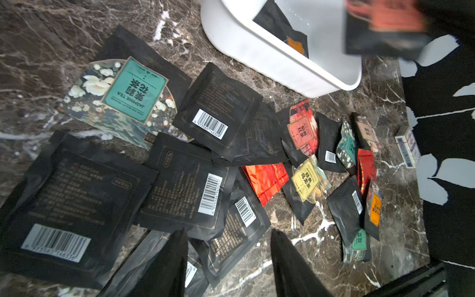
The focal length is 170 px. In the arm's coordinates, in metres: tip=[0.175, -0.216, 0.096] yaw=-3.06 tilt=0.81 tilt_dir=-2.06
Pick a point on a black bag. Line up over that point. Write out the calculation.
Black bag: pixel (68, 211)
Where the gripper would land: (194, 214)
Error right in the image ≈ -0.093 m
Error up in the image ≈ 0.009 m
Image right, in the arm's axes = (cos(yaw), sin(yaw)) = (cos(-3.06), sin(-3.06)) = (-0.997, -0.082)
Image up, in the arm's axes = (-sin(yaw), cos(yaw)) = (0.082, -0.997)
Move = error right * image right + error up * image up = -0.093 * (-0.997, -0.082) + 0.009 * (0.082, -0.997) = (0.093, -0.001) m
New position = tip + move = (0.175, -0.216) + (0.093, -0.001) = (0.268, -0.217) m
Distance to move = sqrt(0.093^2 + (-0.001)^2) = 0.093 m
Lined up to begin with (within 0.02 m)? 0.093 >= 0.02, so no
